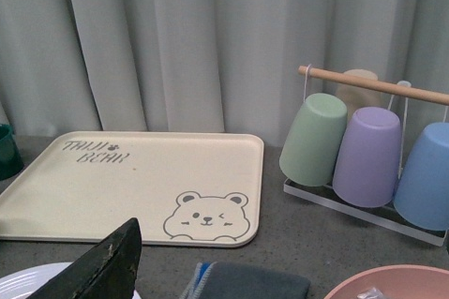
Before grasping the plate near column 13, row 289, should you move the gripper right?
no
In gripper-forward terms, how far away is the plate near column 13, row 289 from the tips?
196 mm
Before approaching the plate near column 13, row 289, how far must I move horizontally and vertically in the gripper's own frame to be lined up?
left: 276 mm / down: 273 mm
